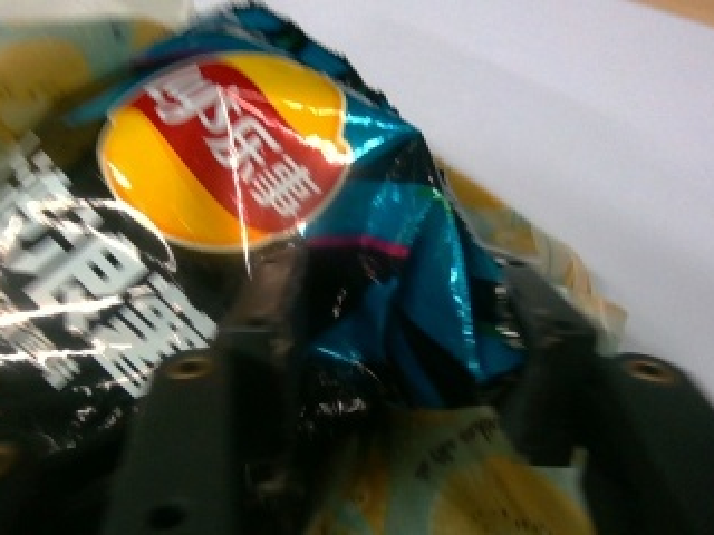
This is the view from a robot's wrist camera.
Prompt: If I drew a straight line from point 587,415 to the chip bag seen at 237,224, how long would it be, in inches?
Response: The chip bag seen at 237,224 lies at a distance from point 587,415 of about 2.6 inches.

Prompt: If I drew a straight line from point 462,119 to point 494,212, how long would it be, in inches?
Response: Point 494,212 lies at a distance from point 462,119 of about 2.1 inches.

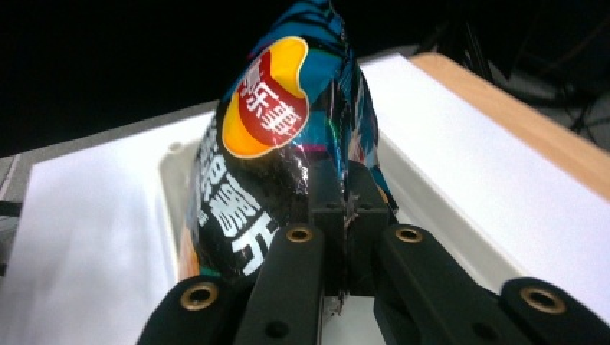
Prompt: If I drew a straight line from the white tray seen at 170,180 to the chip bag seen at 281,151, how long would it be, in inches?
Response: The chip bag seen at 281,151 lies at a distance from the white tray seen at 170,180 of about 8.6 inches.

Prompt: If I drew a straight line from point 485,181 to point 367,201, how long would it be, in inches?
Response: Point 367,201 lies at a distance from point 485,181 of about 10.3 inches.

